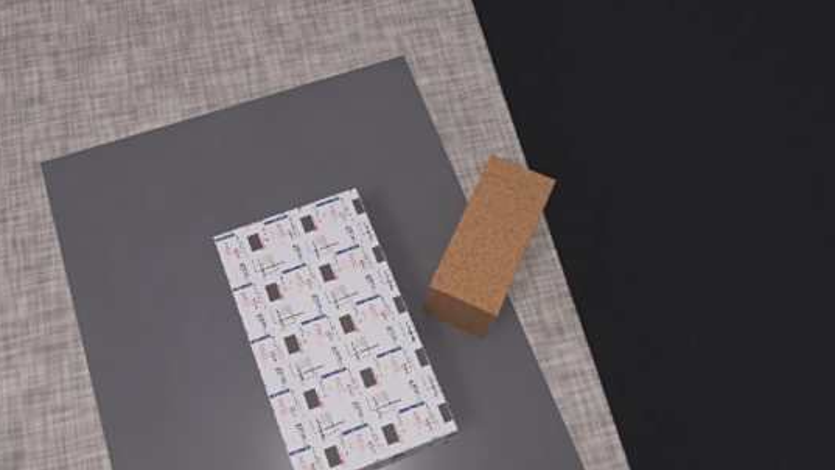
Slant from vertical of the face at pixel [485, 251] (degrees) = 90 deg
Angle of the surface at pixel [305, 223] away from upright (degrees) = 90 deg
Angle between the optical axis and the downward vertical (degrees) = 23 deg
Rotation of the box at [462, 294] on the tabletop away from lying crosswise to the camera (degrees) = 66 deg
